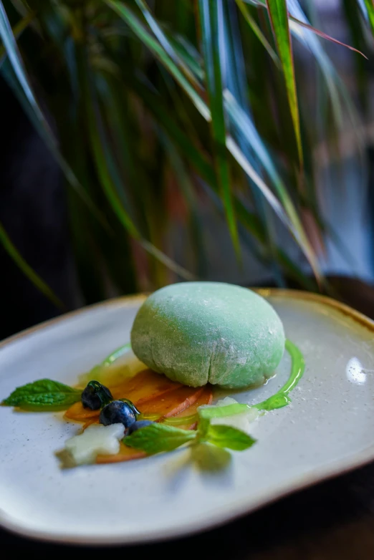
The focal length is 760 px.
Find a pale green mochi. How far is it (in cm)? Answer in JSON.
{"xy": [208, 335], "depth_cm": 29.1}
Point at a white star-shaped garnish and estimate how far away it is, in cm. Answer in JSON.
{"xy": [95, 442], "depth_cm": 26.3}
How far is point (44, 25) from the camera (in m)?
0.381
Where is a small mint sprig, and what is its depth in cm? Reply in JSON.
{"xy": [185, 437], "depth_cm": 26.1}
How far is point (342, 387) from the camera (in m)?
0.284
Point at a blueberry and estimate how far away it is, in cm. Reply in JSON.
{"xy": [117, 414], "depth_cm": 27.3}
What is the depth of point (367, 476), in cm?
24.7
